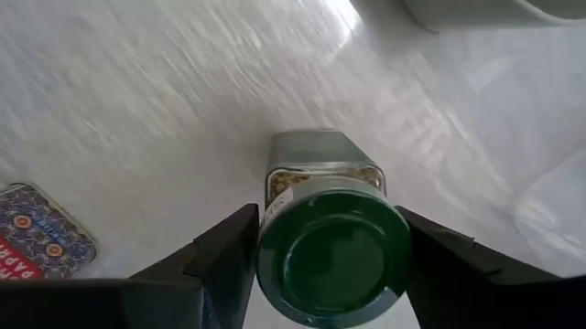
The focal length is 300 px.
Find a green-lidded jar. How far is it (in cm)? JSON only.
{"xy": [331, 256], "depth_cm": 7.9}
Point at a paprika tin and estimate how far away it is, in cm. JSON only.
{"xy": [37, 238], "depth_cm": 16.6}
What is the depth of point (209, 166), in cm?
18.4
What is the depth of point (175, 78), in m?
0.168
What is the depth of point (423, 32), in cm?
16.7
